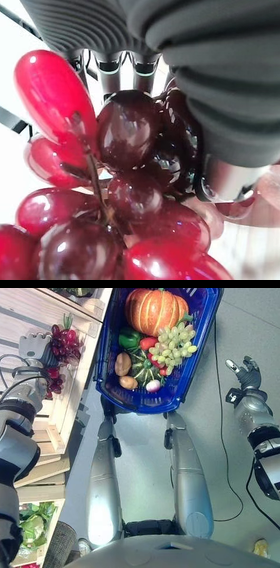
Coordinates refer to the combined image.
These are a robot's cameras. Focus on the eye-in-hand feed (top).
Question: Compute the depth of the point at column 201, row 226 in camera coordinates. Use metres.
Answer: 0.064 m, roughly.

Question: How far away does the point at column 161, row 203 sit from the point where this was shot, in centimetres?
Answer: I'd say 8.7 cm.

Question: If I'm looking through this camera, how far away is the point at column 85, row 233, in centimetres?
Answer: That's 7.2 cm.

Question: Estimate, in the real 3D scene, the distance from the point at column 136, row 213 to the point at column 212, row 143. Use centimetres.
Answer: Approximately 4.7 cm.

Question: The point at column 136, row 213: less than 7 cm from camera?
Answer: No

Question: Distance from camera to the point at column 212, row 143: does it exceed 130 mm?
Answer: No

